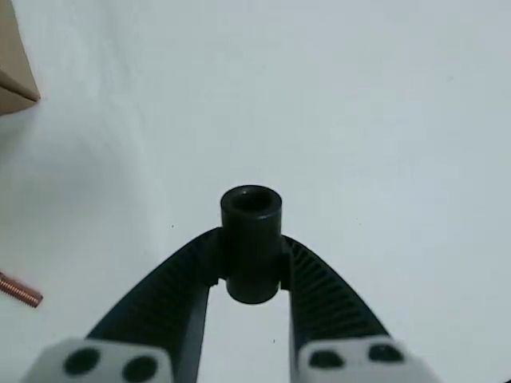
Report the longest visible dimension of the upright black sleeve located at [251, 239]. Answer in centimeters. Answer: Around 4 cm.
Determine whether the upright black sleeve located at [251, 239] is narrower than 3.9 cm. Answer: Yes.
depth of the upright black sleeve located at [251, 239]
Answer in centimeters. Answer: Around 12 cm.
